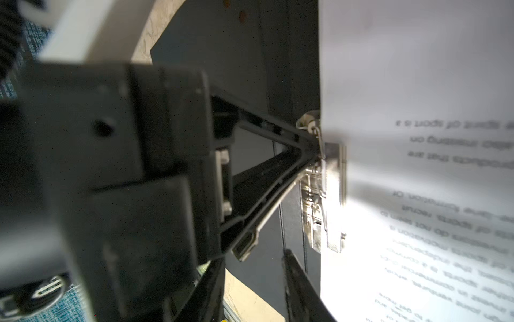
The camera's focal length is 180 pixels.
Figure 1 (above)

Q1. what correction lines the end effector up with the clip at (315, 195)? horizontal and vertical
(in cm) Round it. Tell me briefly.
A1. Correction is 5 centimetres to the right and 1 centimetre up.

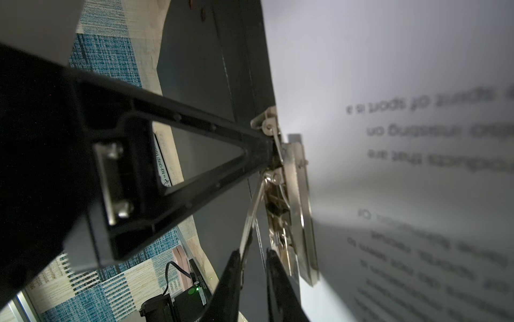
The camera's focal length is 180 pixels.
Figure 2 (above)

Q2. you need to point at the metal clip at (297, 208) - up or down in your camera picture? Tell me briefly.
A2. Up.

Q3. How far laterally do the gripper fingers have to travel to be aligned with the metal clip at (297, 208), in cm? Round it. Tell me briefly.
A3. Roughly 2 centimetres to the right for the metal clip at (297, 208).

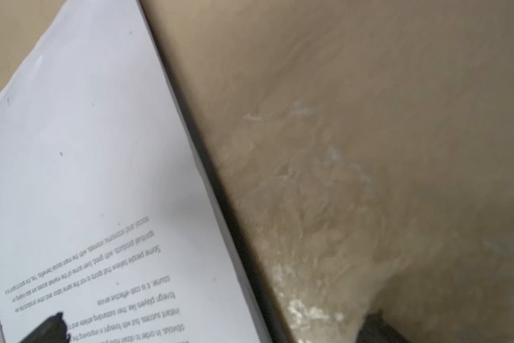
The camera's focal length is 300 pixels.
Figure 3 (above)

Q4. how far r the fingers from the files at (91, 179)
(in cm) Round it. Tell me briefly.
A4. Looks like 10 centimetres.

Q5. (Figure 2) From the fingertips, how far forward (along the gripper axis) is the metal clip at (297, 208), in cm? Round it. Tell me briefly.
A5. Approximately 1 centimetre.

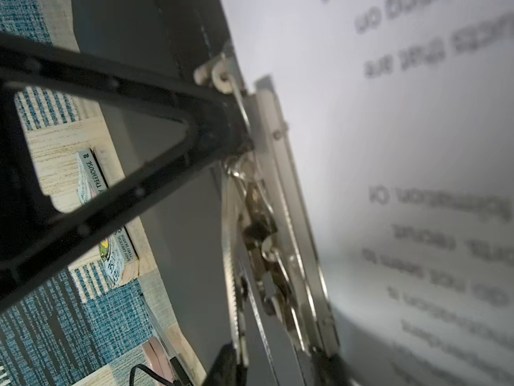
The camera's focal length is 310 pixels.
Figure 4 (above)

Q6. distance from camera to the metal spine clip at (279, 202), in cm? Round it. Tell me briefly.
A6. 9 centimetres, roughly.

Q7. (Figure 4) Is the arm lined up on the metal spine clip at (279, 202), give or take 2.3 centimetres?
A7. no

